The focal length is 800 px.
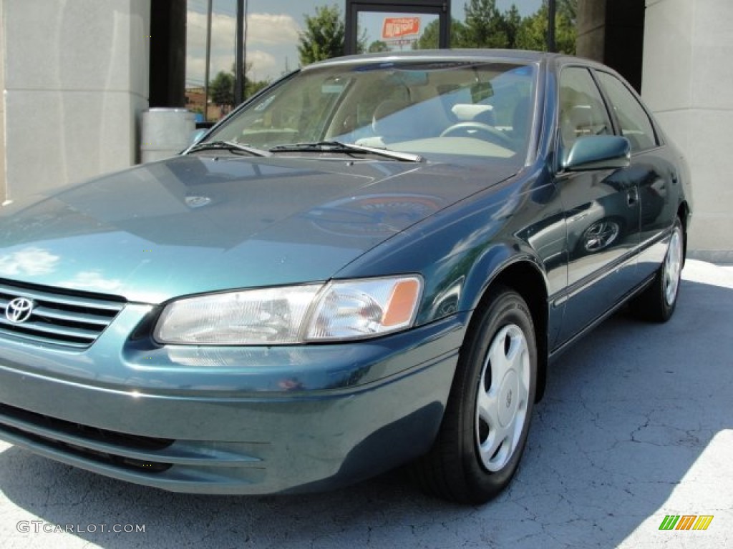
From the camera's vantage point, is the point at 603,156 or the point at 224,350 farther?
the point at 603,156

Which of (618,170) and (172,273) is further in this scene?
(618,170)

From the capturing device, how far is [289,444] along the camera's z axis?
2.03 metres

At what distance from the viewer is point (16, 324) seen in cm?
224

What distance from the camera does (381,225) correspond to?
235cm

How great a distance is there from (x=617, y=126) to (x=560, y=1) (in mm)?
7388

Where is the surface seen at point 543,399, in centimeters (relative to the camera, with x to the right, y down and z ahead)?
(82, 58, 369)

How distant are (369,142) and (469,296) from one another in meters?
1.24

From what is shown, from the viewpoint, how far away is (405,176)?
114 inches

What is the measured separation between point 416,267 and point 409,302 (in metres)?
0.11

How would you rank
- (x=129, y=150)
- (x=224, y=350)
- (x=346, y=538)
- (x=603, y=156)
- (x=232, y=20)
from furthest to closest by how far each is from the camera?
(x=232, y=20) > (x=129, y=150) > (x=603, y=156) > (x=346, y=538) > (x=224, y=350)

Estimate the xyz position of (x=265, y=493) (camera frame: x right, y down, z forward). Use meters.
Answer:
(-0.27, 0.57, 2.10)

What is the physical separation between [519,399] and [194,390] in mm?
1256

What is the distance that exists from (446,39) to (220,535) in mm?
8681

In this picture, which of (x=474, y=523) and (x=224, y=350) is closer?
(x=224, y=350)

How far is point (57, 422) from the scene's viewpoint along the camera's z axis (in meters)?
2.22

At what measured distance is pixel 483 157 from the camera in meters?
3.16

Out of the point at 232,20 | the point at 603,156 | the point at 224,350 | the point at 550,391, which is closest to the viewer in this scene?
the point at 224,350

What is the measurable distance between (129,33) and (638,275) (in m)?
4.97

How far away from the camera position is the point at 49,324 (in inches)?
86.9

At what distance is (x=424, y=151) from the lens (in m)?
3.28

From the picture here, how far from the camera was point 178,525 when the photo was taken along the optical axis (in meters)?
2.46

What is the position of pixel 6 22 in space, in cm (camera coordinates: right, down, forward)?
(-309, -216, 686)
